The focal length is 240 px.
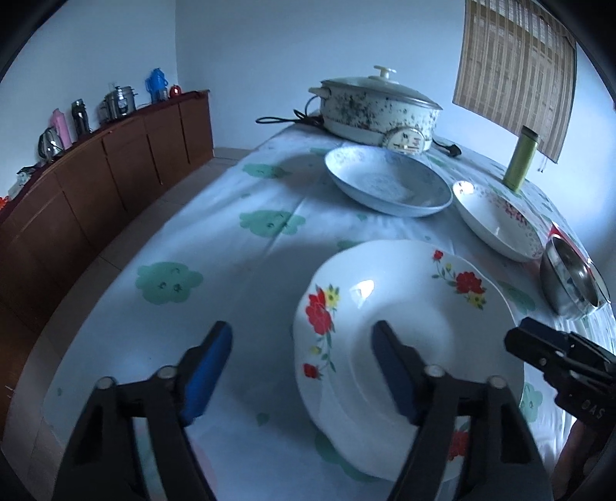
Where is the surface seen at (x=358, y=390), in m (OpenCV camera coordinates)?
(0.035, 0.078, 0.127)

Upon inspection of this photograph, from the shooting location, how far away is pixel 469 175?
0.396 metres

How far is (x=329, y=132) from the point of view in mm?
461

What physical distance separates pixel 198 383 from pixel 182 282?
0.126m

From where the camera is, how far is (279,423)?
11.4 centimetres

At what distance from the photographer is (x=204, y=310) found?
0.162 metres

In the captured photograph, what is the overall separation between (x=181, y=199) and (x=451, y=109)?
226.9cm

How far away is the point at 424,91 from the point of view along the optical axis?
1224mm

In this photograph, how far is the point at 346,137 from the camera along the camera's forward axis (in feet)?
1.393

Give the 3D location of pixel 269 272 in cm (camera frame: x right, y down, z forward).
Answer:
(-2.6, 0.7, 19.1)

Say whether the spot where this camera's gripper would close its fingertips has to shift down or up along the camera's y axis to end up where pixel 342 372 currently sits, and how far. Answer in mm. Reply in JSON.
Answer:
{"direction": "down", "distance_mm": 31}

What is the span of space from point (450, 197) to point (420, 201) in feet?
0.145

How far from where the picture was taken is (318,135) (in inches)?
17.30

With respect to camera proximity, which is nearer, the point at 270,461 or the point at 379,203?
the point at 270,461

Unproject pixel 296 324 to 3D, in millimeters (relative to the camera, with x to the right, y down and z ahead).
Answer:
(-3, 34, 128)

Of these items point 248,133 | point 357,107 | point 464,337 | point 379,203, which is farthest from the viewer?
point 248,133

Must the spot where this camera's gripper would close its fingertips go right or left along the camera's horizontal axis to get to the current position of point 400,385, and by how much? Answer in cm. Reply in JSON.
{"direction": "right", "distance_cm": 3.7}

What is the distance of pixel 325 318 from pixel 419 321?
79mm

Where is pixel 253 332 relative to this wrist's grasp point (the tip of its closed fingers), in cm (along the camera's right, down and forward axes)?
(-3.2, 1.2, 2.4)

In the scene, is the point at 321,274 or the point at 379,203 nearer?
the point at 321,274

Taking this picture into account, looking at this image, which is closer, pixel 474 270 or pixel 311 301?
pixel 311 301

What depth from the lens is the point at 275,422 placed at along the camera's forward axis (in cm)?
11.4

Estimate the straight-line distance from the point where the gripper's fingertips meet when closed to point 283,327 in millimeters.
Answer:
31

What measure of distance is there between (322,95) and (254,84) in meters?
1.768

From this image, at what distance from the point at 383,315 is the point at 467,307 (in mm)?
77

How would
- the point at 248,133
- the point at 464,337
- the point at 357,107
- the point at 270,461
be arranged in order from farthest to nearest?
the point at 248,133 > the point at 357,107 > the point at 464,337 > the point at 270,461

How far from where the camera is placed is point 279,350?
0.480 feet
